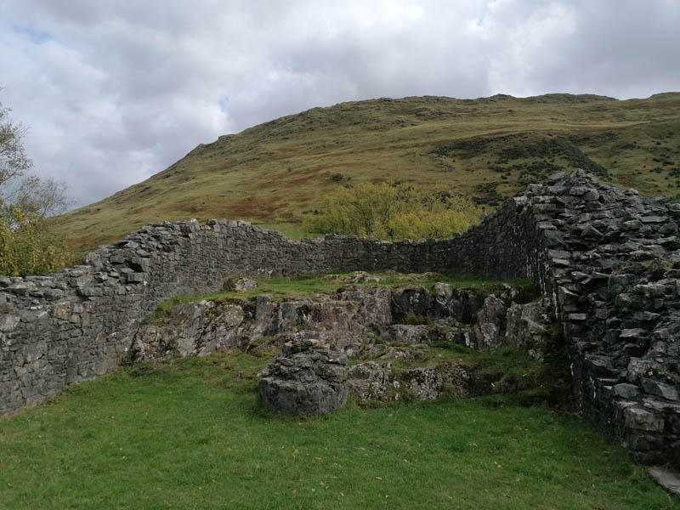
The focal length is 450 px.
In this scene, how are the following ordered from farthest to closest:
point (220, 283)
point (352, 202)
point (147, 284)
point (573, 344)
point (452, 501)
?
point (352, 202)
point (220, 283)
point (147, 284)
point (573, 344)
point (452, 501)

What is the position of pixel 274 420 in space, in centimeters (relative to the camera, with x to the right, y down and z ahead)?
(-163, 409, 1112)

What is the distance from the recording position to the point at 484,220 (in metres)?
21.5

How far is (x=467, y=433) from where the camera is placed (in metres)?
9.84

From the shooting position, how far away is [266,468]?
852 centimetres

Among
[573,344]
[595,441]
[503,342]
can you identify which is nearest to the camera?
[595,441]

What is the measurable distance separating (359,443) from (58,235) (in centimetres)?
2626

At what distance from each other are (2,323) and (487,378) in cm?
1351

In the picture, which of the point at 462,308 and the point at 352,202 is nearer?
the point at 462,308

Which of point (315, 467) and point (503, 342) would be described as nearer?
point (315, 467)

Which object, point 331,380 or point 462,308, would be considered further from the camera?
point 462,308

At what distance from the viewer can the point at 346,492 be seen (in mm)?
7594

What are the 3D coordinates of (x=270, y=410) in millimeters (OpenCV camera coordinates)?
(-1778, 3981, 11547)

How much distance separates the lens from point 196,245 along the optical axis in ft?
72.0

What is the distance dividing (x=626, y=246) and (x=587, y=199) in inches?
139

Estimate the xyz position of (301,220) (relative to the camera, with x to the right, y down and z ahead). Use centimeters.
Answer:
(-534, -475, 6206)

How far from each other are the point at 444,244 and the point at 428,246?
3.15 ft

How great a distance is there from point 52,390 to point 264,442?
831 cm

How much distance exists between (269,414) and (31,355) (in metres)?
7.64

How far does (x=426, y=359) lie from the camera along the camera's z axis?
13.5m

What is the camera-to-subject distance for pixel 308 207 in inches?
2813

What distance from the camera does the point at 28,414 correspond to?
12406mm

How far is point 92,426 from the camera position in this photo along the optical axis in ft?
37.4
